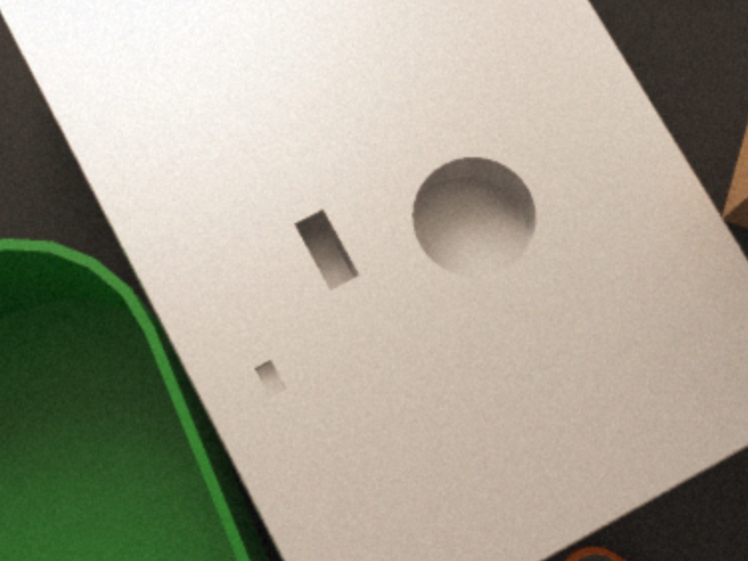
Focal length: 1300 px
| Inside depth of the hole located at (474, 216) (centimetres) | 2 |
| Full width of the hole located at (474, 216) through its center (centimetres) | 3 |
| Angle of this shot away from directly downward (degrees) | 12 |
